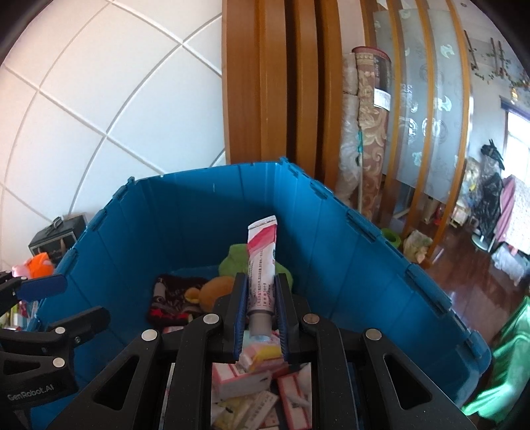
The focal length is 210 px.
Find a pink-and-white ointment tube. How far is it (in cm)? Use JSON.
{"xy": [256, 300], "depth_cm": 10.8}
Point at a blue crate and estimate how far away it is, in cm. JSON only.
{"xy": [168, 223], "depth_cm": 43.2}
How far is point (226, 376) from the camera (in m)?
0.208
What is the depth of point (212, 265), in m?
0.501
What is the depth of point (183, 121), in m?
0.518
